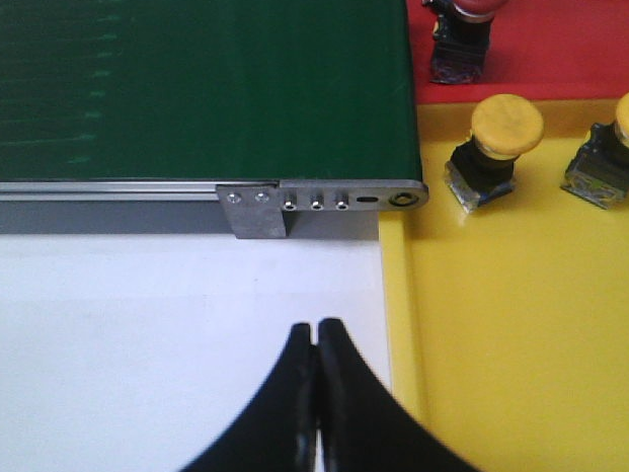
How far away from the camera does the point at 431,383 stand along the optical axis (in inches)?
11.20

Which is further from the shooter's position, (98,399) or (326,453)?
(98,399)

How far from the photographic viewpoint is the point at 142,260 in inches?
12.92

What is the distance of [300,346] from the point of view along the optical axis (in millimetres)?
99

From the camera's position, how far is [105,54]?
0.306 m

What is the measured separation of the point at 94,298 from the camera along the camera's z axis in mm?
319

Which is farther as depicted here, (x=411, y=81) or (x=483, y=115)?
(x=411, y=81)

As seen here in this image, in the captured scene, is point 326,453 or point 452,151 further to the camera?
point 452,151

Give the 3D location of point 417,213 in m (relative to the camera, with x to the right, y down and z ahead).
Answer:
(0.069, -0.015, 0.330)

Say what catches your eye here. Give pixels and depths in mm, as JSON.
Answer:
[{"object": "yellow tray", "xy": [520, 336], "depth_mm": 292}]

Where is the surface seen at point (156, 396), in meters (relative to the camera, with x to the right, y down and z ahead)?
(-0.091, 0.093, 0.292)

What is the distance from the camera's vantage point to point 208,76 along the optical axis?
0.296 meters

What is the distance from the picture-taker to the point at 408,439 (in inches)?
2.73

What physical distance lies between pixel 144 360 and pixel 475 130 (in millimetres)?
232

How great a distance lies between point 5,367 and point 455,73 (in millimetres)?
350

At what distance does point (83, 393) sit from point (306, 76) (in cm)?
22.7

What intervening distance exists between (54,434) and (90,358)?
0.144ft

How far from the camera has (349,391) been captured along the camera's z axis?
3.27 inches
